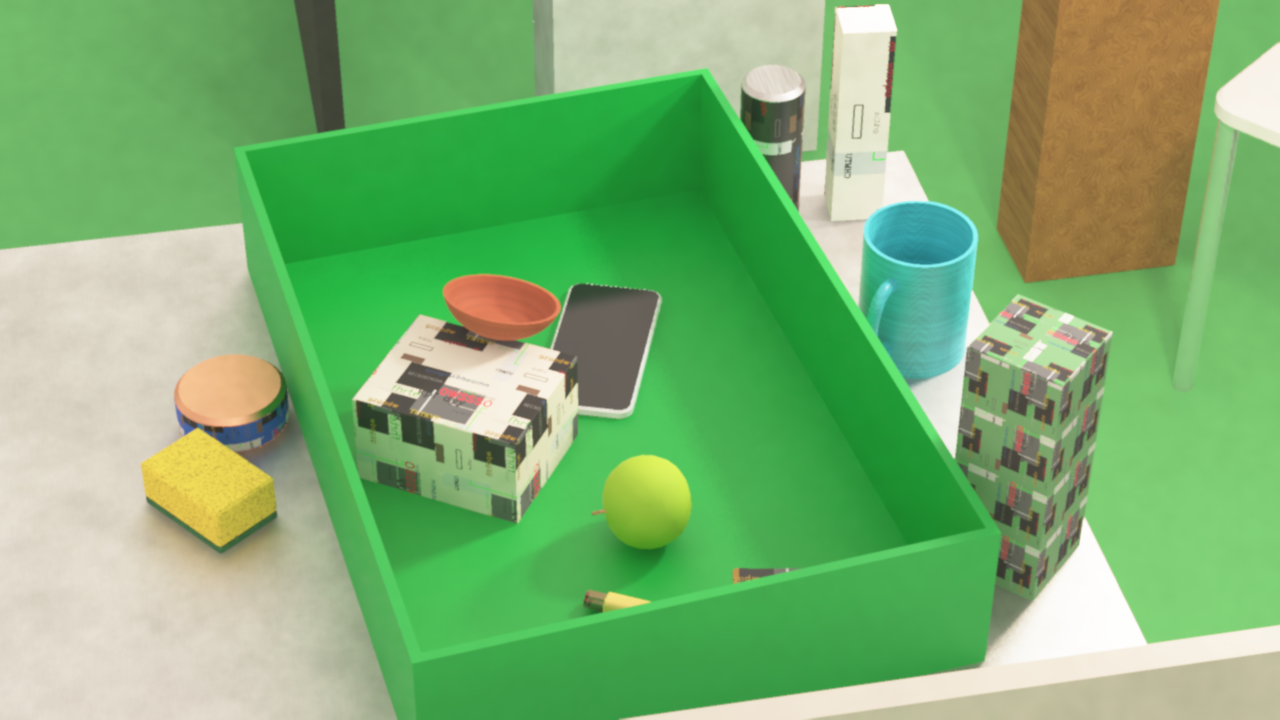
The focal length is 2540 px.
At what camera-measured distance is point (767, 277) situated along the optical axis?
6.729 ft

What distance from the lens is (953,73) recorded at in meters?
4.065

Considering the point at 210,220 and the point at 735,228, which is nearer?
the point at 735,228

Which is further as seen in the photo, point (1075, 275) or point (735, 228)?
point (1075, 275)

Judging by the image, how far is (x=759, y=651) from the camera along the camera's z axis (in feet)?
5.512

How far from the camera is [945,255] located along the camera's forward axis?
201.6cm

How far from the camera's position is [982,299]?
360.2 centimetres

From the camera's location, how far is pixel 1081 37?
3.380 m

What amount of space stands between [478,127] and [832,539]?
482mm

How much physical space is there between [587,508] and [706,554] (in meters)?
0.100

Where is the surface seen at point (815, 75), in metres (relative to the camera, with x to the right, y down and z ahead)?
(0.262, -0.425, 3.801)

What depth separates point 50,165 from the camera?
3852mm

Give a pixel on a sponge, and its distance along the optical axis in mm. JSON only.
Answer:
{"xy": [209, 490], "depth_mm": 1833}

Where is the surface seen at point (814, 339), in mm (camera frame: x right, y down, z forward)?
(135, -16, 1964)

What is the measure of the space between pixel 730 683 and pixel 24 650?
492mm

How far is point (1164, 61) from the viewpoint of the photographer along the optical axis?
343.2cm

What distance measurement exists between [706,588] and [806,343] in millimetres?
262

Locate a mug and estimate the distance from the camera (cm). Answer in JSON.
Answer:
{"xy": [914, 294], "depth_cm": 194.6}

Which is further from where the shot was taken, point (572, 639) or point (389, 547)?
point (389, 547)
